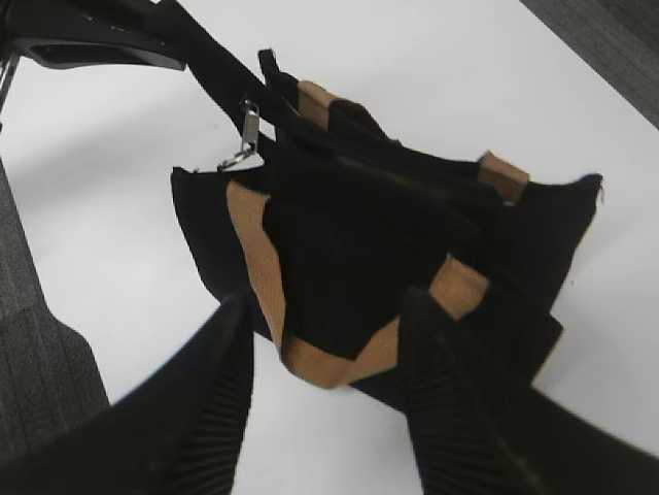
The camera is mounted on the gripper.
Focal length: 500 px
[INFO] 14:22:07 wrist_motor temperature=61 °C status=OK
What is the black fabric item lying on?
A flat white surface
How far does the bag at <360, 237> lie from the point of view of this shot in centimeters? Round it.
29 cm
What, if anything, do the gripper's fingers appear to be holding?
The fingers are apart and do not appear to be gripping anything.
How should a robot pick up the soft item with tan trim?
Pinch a fold of fabric and lift gently
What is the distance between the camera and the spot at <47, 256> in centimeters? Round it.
49 cm
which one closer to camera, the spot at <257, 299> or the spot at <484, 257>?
the spot at <484, 257>
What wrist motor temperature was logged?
61 °C
